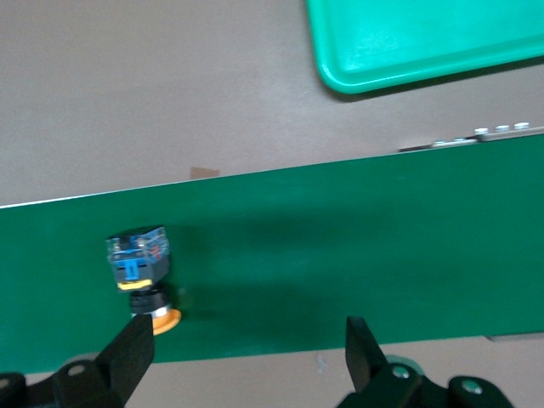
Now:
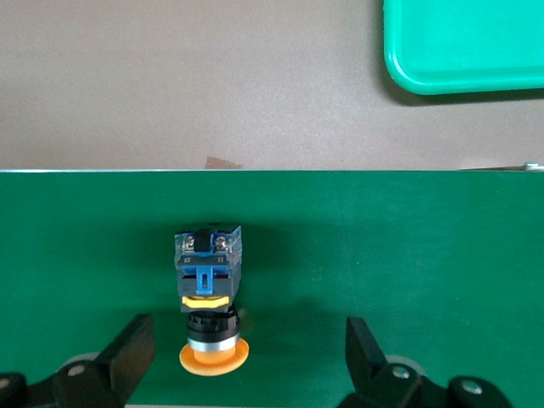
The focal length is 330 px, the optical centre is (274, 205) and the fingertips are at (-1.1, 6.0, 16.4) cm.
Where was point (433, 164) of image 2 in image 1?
[375, 148]
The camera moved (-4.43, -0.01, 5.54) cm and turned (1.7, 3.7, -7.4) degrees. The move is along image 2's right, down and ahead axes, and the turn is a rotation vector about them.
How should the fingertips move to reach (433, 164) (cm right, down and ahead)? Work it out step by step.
In image 1: (375, 148)
Lens distortion: small
Without the rotation = (375, 148) rotated by (-1.7, -3.7, 7.4) degrees = (357, 171)
Parallax in x = 357 − 433 = -76 px
Pixels from centre = 357 − 274 = 83 px
Depth = (focal length × move right − pixels from centre × move ahead) ÷ parallax = (330 × (-4.43) − 83 × 5.54) ÷ (-76) = (-1461.9 − 459.82) ÷ (-76) = -1921.72 ÷ (-76) = 25.3 cm
Right of the camera = (x − centre x) × depth ÷ focal length = (433 − 274) × 25.3 ÷ 330 = 12.2 cm
Down from the camera = (y − centre y) × depth ÷ focal length = (164 − 205) × 25.3 ÷ 330 = -3.1 cm
Offset = (right, down, depth) − fingertips = (12.2, -3.1, 25.3) − (-1.1, 6.0, 16.4) = (13.3, -9.1, 8.9) cm
Between the fingers? no
